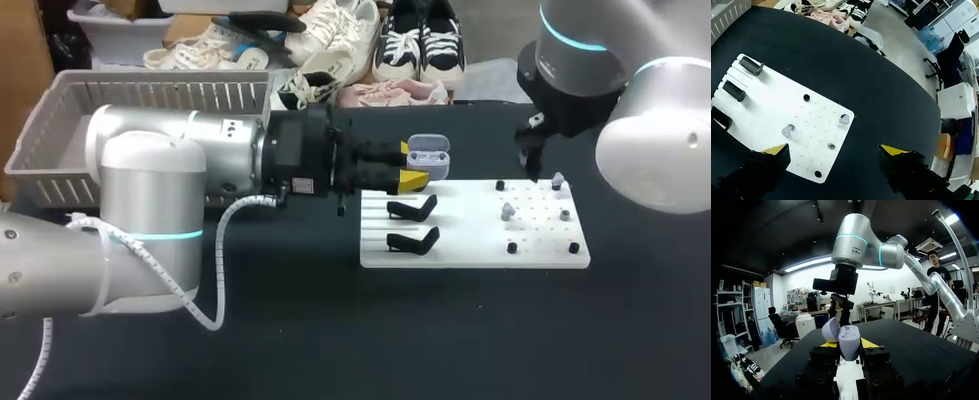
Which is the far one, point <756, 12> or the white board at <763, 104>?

point <756, 12>

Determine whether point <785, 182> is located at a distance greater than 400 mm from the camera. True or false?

false

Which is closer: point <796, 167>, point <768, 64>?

point <796, 167>

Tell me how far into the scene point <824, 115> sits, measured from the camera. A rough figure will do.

approximately 222 mm

